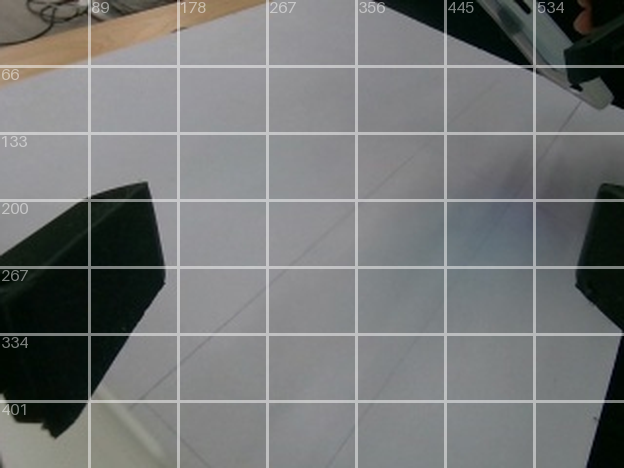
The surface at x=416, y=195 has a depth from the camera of 34 centimetres.
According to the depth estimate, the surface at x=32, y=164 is 32 centimetres from the camera.
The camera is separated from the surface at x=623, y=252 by 7 centimetres.
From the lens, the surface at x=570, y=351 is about 26 centimetres away.
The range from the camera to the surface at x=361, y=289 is 27 centimetres.
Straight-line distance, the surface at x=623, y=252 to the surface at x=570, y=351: 22 centimetres.
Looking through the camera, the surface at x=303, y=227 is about 30 centimetres away.
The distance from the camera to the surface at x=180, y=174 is 33 centimetres.
